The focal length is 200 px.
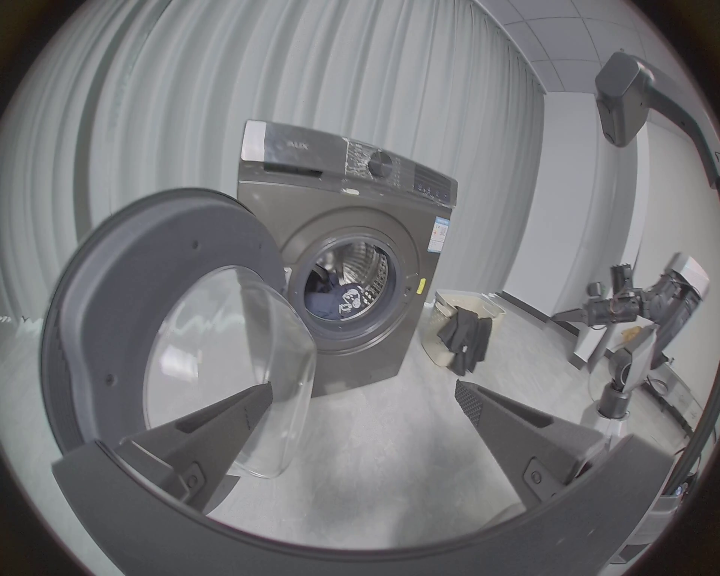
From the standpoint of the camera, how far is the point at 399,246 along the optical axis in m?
0.544

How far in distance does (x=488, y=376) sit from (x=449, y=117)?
162.6cm

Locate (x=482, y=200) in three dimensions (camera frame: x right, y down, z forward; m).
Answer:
(1.043, -0.736, 1.398)

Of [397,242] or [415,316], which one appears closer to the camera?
[397,242]

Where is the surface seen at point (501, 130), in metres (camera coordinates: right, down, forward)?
(1.212, -1.349, 1.137)

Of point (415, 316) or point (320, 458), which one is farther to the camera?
point (415, 316)

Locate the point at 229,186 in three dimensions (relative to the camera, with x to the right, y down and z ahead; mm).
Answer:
(-624, -483, 763)

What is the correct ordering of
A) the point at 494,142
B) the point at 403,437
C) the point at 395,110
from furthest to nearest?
the point at 494,142, the point at 395,110, the point at 403,437

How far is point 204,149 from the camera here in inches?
24.73

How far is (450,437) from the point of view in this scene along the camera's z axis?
59.4 centimetres

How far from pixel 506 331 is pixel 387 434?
1466 mm

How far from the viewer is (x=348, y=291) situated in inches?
30.92

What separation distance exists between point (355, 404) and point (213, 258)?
0.742 meters

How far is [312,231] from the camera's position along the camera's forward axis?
0.427 metres

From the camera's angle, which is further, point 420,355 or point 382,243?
point 420,355

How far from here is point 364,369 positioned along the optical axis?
0.712m

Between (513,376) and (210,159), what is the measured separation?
6.603ft

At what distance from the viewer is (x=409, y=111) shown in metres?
0.842

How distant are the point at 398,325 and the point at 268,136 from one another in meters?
0.651

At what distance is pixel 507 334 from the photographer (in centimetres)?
140.2

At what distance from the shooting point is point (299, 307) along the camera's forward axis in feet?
1.623

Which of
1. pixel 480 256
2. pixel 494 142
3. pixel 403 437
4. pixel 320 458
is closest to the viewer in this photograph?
pixel 320 458

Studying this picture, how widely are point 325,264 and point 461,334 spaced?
0.664 meters
